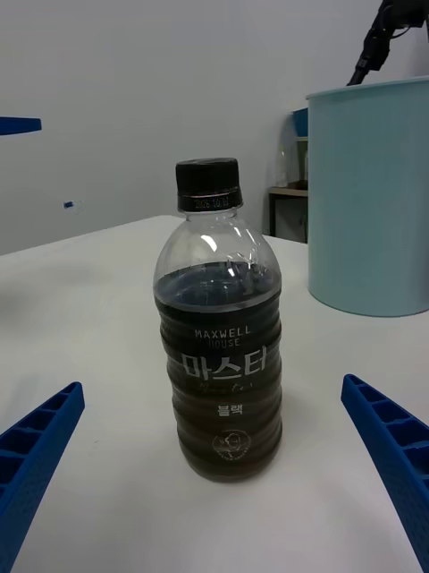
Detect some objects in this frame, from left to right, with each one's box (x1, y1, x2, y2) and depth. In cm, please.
1. clear plastic bottle: [154, 158, 282, 480], 16.2 cm
2. wooden shelf: [268, 181, 308, 197], 180.1 cm
3. clear plastic bottle: [275, 144, 288, 187], 192.5 cm
4. blue plastic container: [292, 108, 308, 138], 182.4 cm
5. light blue bin: [308, 78, 429, 317], 31.4 cm

